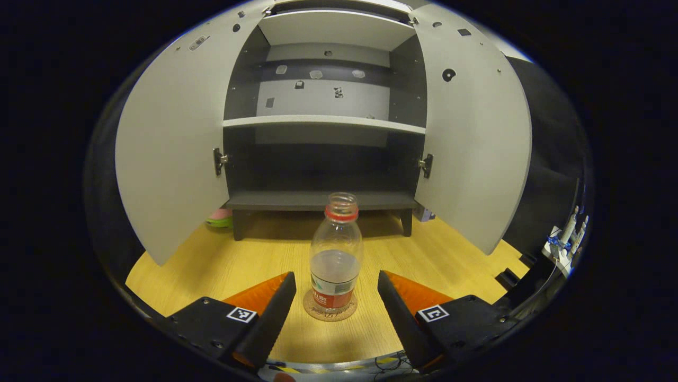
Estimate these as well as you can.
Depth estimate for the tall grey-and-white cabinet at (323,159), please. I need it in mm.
About 554 mm.

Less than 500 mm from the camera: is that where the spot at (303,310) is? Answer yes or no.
Yes.

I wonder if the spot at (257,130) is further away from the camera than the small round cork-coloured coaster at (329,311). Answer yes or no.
Yes.

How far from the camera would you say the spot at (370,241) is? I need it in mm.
About 407 mm.

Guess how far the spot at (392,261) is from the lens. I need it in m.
About 0.337 m.

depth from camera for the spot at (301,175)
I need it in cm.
About 49.8 cm.

